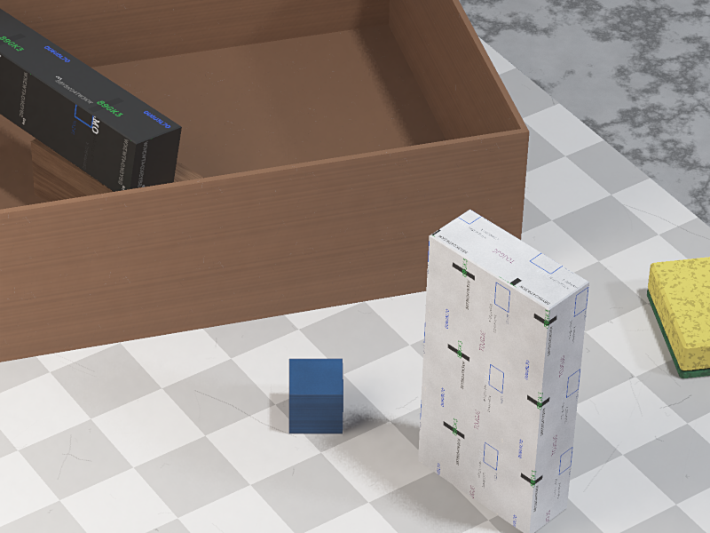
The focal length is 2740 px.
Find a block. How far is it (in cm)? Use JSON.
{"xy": [316, 396], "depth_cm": 168.0}
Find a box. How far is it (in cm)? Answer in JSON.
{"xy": [500, 370], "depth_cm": 157.9}
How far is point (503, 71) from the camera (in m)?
1.998
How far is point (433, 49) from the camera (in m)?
1.923
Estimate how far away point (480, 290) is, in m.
1.557
